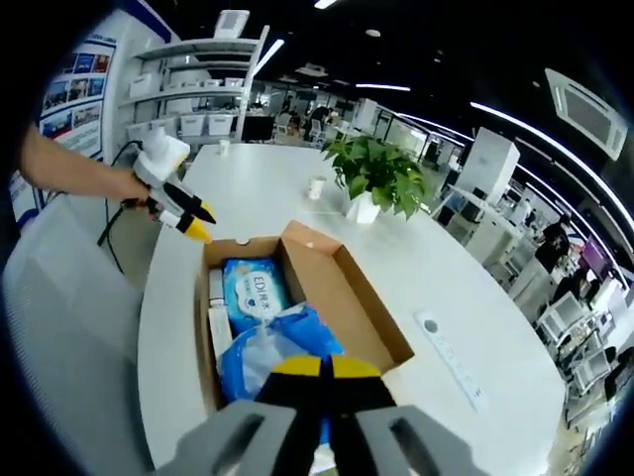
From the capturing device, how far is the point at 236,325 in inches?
11.40

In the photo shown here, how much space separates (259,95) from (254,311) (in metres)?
6.787

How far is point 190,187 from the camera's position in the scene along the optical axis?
0.649 m

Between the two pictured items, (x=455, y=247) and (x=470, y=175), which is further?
(x=470, y=175)

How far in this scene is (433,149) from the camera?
16.971ft

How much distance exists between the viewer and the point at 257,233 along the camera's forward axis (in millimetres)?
535

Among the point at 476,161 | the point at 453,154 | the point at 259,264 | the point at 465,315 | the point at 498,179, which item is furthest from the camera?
the point at 453,154

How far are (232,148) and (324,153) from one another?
76.9 cm

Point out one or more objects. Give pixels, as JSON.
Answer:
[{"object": "blue plastic bag", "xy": [268, 348]}]

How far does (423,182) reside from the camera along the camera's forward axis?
0.584 meters

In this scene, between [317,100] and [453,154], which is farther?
[317,100]

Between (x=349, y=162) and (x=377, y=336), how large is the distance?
1.683ft

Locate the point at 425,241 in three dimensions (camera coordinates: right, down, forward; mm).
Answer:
(404, -57, 781)

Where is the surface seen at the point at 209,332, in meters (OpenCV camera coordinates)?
(-0.163, 0.108, 0.246)

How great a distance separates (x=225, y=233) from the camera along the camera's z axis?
1.643 ft

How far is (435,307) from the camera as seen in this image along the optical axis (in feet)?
1.601

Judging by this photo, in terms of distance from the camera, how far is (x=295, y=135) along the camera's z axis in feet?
16.215

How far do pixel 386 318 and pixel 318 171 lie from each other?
0.980m
